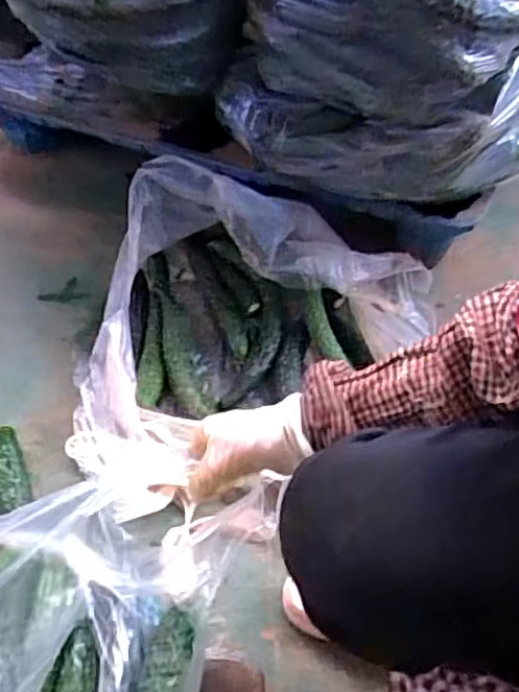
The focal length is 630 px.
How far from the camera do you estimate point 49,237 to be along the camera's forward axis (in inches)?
47.59

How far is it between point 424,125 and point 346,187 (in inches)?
6.04

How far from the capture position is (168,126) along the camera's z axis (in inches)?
43.46

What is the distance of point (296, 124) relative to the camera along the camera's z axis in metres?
0.880

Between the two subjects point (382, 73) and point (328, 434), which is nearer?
point (328, 434)

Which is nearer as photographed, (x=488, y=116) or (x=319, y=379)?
(x=319, y=379)

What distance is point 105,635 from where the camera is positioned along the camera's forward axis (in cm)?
56.7

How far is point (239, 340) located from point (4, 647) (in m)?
0.542

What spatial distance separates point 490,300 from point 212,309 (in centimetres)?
63.9

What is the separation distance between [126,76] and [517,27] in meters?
0.530

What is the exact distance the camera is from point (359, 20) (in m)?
0.722

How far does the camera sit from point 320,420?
478 millimetres

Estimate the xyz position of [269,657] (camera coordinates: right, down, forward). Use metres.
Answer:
(0.013, 0.343, 0.718)

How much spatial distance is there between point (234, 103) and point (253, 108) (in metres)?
0.037

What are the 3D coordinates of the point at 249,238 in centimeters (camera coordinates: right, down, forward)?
(-1.4, -16.0, 91.8)

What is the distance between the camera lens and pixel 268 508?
80.3cm

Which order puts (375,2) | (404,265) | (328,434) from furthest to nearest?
(404,265), (375,2), (328,434)

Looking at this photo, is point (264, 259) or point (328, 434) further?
point (264, 259)

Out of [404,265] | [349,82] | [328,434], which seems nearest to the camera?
[328,434]

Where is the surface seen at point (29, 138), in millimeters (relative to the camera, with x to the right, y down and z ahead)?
(-464, -424, 1265)

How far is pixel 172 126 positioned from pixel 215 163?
12.5 centimetres

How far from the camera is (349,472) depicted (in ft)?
1.077

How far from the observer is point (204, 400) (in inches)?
35.04
